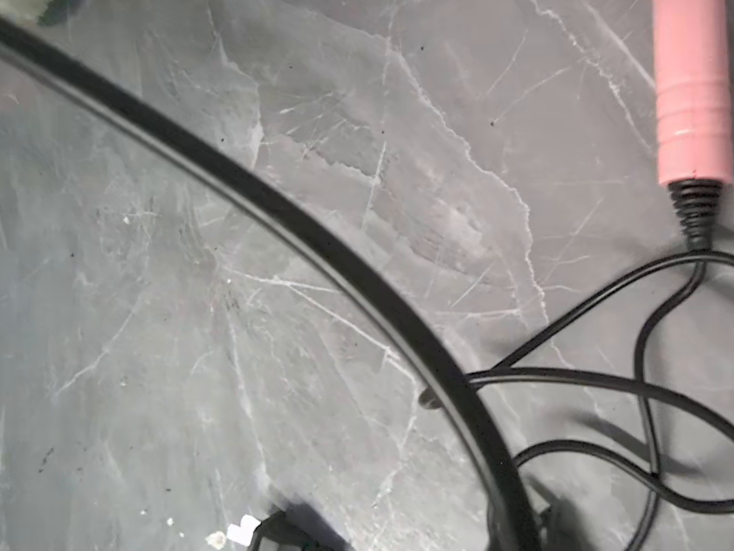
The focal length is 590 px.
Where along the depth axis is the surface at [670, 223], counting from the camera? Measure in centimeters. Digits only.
26.0
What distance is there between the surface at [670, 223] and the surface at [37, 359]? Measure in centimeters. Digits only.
44.2
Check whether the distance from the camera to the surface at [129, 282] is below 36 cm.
no
